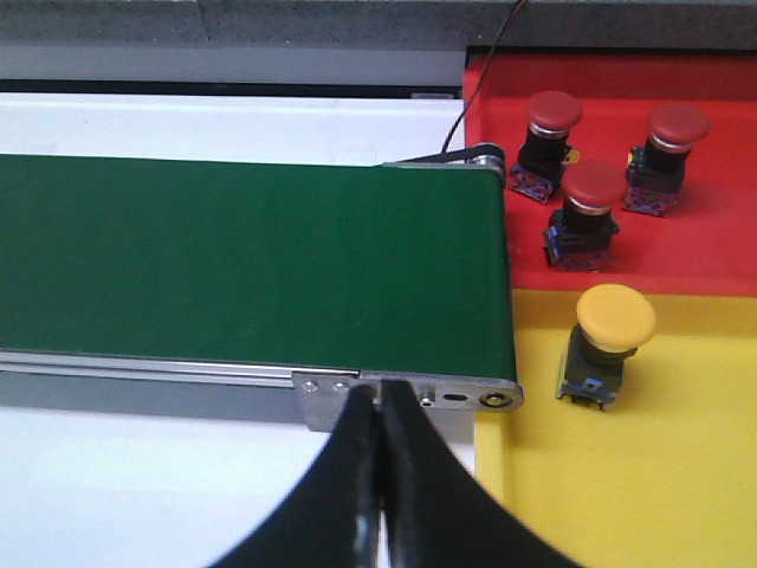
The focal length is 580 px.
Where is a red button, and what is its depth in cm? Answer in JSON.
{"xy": [552, 109], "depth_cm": 39.5}
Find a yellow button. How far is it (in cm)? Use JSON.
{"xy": [616, 316], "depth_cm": 29.1}
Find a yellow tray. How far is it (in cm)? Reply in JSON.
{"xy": [645, 482], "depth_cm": 31.4}
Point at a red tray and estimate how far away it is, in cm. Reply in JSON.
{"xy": [698, 251], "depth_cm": 40.8}
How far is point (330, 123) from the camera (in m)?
0.52
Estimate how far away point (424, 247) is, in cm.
33.6
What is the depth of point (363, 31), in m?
0.49
